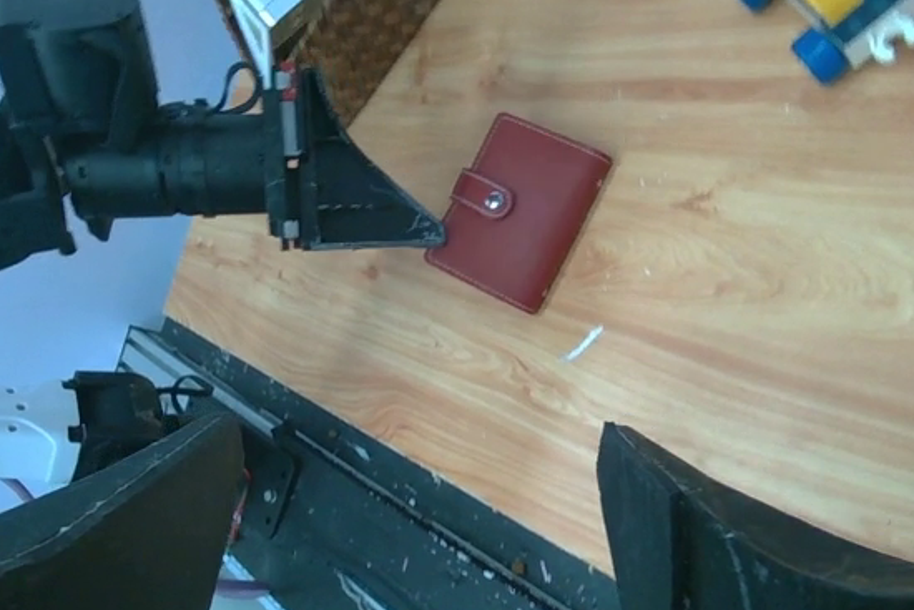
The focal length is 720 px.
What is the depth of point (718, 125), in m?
0.382
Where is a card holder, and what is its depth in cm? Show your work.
Position in the image: (527, 186)
Opposite edges: (477, 288), (555, 133)
Span in pixels = sqrt((555 - 477)^2 + (288 - 133)^2) = 174 px
Physical span ≈ 10.2 cm
Depth = focal length * physical span / span in pixels = 720 * 10.2 / 174 = 42.2 cm
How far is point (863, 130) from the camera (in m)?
0.331
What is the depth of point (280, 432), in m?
0.597
